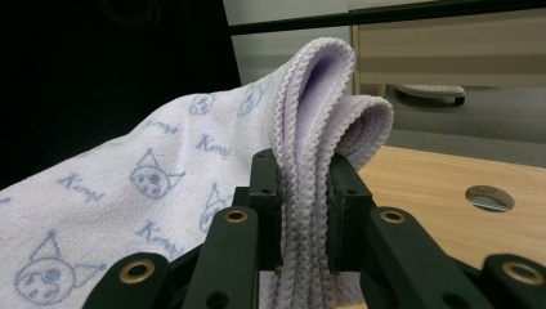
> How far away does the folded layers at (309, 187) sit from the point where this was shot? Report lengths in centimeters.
9.0 centimeters.
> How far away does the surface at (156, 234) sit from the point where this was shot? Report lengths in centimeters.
11.9 centimeters.
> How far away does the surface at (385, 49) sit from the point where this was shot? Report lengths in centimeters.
127.3 centimeters.
